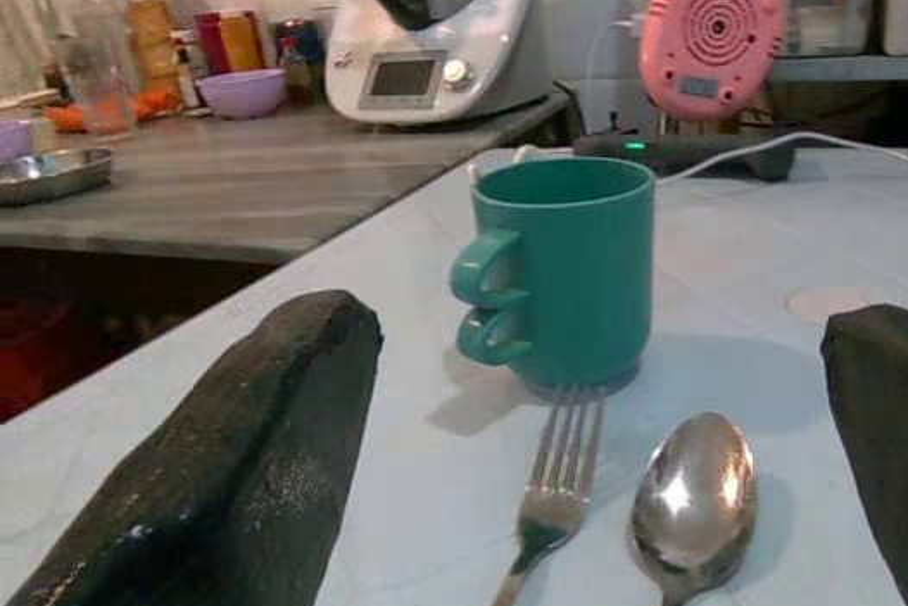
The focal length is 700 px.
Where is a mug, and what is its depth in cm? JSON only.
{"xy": [554, 275], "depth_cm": 27.3}
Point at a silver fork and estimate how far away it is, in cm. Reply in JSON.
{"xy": [558, 491], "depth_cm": 25.0}
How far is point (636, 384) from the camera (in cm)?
31.6
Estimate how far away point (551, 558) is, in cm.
22.4
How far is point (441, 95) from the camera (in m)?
0.87
